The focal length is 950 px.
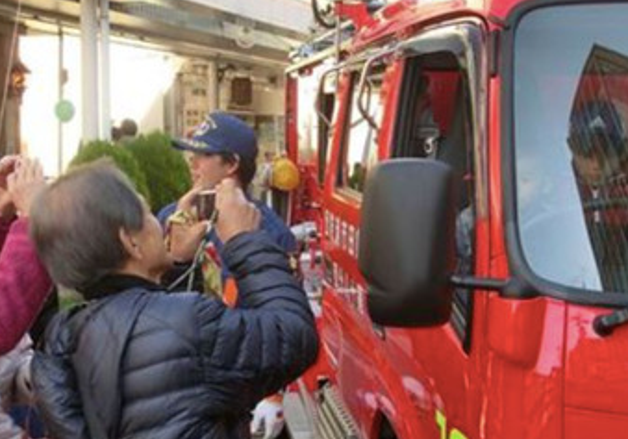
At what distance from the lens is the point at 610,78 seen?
2266mm

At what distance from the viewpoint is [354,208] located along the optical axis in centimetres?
365

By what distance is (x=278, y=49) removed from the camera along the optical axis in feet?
62.4

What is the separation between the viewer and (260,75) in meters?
21.7

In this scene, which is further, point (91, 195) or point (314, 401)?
point (314, 401)

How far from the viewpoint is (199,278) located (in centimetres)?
375

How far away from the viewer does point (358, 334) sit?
139 inches

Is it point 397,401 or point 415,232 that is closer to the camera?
point 415,232

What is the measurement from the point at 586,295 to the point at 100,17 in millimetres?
9836

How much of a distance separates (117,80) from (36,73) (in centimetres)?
236

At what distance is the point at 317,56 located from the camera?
20.1 ft

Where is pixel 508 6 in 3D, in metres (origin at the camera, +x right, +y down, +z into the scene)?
(0.47, -0.52, 2.30)

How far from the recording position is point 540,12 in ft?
7.53

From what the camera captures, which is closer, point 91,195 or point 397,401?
point 91,195

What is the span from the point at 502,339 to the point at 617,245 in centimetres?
35

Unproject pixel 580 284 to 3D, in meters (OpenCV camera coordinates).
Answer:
(0.59, 0.14, 2.06)

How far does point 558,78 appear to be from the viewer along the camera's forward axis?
89.4 inches

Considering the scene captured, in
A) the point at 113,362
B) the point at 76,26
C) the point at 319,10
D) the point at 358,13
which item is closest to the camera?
the point at 113,362

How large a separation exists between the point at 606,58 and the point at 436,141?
31.0 inches

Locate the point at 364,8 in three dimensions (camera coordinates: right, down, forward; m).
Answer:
(0.23, -0.94, 4.26)

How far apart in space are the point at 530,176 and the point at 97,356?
3.48 feet

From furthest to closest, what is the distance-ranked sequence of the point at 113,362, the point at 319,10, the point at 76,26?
the point at 76,26
the point at 319,10
the point at 113,362

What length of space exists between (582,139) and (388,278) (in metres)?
0.59
